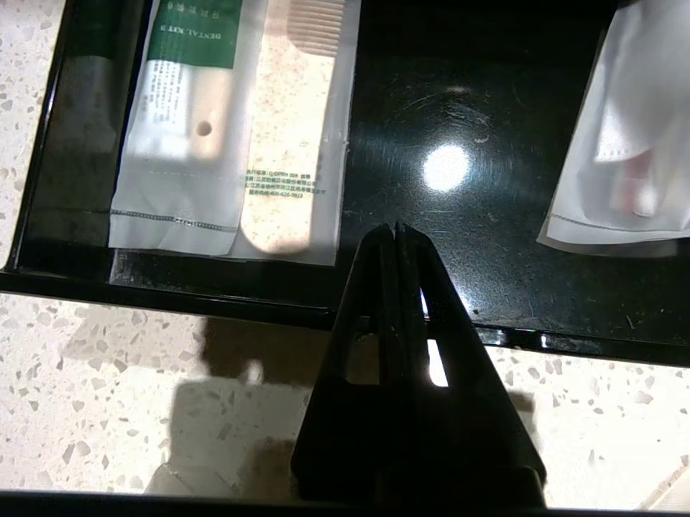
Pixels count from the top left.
Prompt: Quick one: depth of pixel x=685, y=449?
Response: roughly 13.7 centimetres

Prompt: How far does pixel x=586, y=104 lie from the point of view of this shot?
Response: roughly 16.1 centimetres

Prompt: How far away does pixel x=555, y=59 sit from the point where this was shot?
Response: roughly 16.7 centimetres

Prompt: Find the real distance, not the image one, between pixel x=586, y=104 and pixel x=524, y=400.
Response: roughly 10.4 centimetres

Prompt: closer one? pixel x=453, y=103 / pixel x=524, y=400
Response: pixel x=524, y=400

Prompt: What's the distance from my viewpoint to pixel x=302, y=254?
Response: roughly 15.6 centimetres

Prompt: Tell me how far it is between pixel x=512, y=85 and pixel x=453, y=103.
Response: roughly 2.3 centimetres

Prompt: Depth reading at pixel x=512, y=85?
Response: roughly 16.7 centimetres

